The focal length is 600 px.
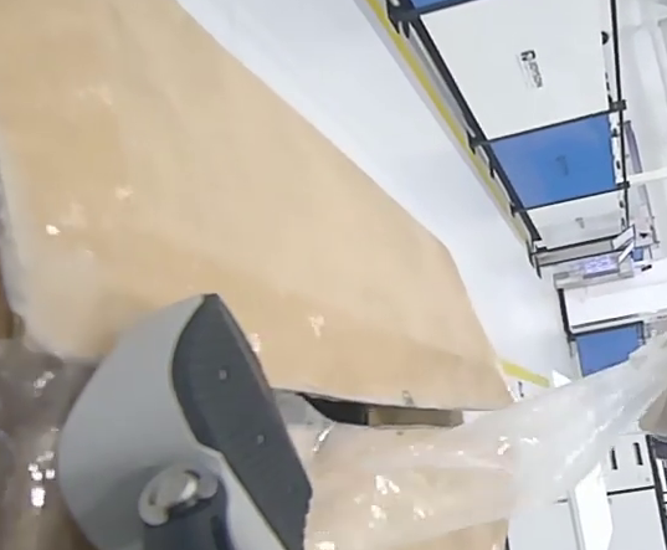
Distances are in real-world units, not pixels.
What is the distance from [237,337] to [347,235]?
0.143 metres

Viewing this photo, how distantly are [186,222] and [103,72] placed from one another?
0.038m

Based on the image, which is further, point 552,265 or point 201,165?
point 552,265

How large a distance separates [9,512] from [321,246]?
0.455ft

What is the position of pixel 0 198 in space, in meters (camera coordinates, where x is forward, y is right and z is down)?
(0.122, -0.055, -0.013)

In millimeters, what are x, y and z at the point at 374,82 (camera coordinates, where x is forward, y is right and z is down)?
(2650, 172, -826)

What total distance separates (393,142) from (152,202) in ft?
8.749

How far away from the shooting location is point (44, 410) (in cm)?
11.6

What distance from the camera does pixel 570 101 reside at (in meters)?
3.633

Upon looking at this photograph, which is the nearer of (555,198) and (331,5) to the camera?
(331,5)

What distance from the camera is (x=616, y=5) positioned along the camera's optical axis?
289.6 cm

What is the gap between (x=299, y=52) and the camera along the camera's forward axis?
6.809 ft

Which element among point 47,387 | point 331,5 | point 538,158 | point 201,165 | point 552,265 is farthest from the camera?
point 552,265

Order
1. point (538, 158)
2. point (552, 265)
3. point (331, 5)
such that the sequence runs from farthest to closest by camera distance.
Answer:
point (552, 265) > point (538, 158) > point (331, 5)

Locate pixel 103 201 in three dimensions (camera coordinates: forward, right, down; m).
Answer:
(0.143, -0.046, -0.015)

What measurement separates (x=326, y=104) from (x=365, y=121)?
0.361 metres

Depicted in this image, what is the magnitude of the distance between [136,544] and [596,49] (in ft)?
12.091

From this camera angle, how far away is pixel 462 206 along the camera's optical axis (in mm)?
3646

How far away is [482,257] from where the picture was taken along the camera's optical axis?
3.875 metres

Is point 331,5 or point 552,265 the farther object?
point 552,265

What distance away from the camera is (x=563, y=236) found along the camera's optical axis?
5209 mm

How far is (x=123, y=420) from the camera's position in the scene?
0.097m

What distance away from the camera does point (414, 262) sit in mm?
325
